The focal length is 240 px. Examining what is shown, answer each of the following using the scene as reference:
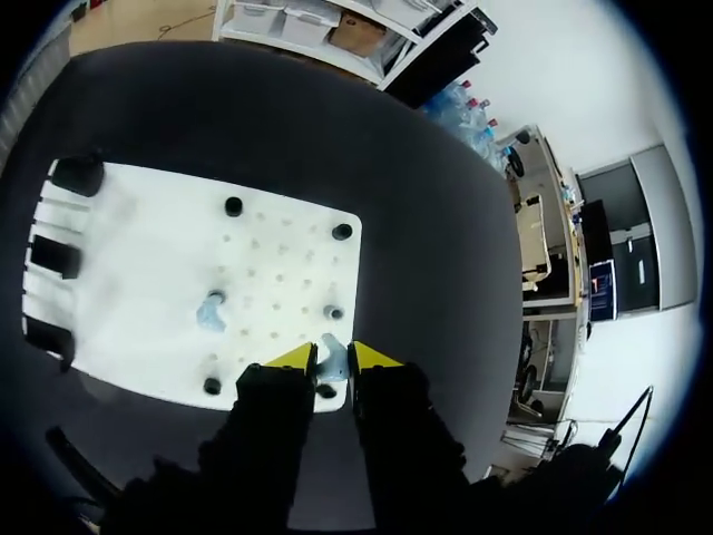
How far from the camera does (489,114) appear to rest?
1.533 metres

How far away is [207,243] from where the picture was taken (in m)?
0.135

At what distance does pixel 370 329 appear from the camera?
0.618 feet

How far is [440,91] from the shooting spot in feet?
4.118

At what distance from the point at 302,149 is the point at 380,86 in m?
1.490

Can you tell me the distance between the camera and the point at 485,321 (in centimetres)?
27.2

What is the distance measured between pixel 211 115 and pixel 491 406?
0.523 m

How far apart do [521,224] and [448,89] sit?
3.411 feet

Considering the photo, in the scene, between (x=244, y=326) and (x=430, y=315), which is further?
(x=430, y=315)

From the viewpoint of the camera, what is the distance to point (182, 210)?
0.129 metres

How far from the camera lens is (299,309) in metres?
0.158

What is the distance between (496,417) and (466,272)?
0.959 feet

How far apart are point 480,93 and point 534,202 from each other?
1180mm

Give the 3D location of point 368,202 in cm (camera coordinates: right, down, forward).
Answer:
(2.3, -5.1, 20.5)

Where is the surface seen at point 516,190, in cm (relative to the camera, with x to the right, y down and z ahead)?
(204.8, -82.3, 212.6)

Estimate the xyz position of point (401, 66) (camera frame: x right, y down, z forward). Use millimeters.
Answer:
(359, -1170, 1031)

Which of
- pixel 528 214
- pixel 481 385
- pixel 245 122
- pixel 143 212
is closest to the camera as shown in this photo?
pixel 143 212

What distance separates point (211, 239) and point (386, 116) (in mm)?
231

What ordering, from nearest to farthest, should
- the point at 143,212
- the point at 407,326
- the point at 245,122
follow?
1. the point at 143,212
2. the point at 245,122
3. the point at 407,326

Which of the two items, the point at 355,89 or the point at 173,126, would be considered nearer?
the point at 173,126

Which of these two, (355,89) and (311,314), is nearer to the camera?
(311,314)

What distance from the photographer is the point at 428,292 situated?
0.736 feet

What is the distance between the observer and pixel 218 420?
0.402 feet
